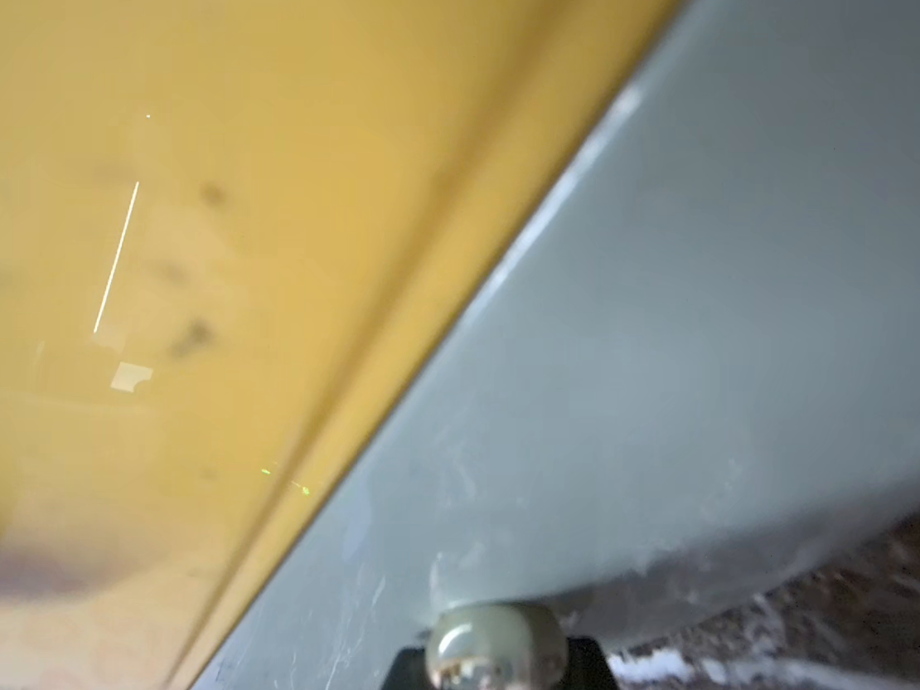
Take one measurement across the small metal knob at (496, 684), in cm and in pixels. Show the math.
Real size ≈ 1.9 cm
Opposite edges: (428, 684), (562, 684)
Size in the image = 562 − 428 = 134 px
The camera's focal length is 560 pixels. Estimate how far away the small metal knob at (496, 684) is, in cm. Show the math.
Distance = focal length × real size ÷ size in the image = 560 × 1.9 ÷ 134 = 7.9 cm
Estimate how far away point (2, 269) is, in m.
0.041
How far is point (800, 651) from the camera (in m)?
0.105
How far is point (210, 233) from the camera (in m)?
0.040
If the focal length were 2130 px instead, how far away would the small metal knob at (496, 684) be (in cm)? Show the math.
Distance = focal length × real size ÷ size in the image = 2130 × 1.9 ÷ 134 = 30.2 cm
